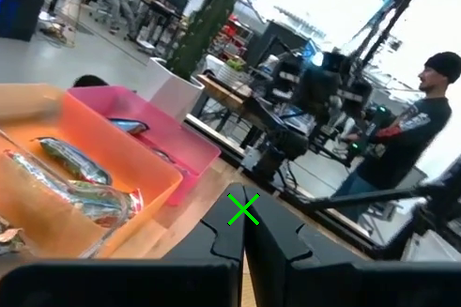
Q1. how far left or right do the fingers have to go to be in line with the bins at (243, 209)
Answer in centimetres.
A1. Left: 0.3 centimeters

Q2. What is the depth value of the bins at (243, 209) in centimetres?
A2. 8.3 centimeters

